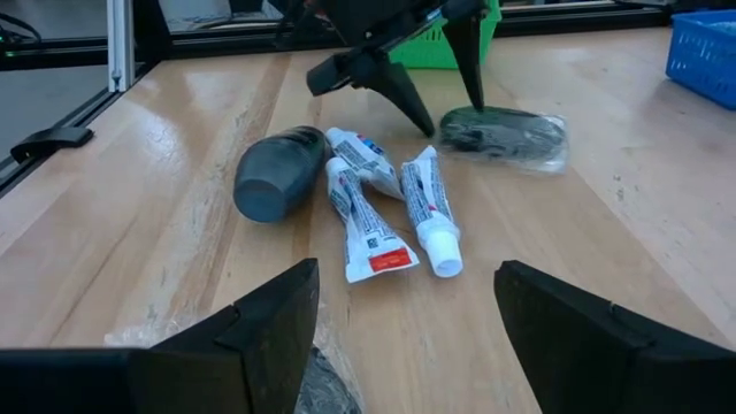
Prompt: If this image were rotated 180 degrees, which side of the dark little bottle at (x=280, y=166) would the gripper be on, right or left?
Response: left

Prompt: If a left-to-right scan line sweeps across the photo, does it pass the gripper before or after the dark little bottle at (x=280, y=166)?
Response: after

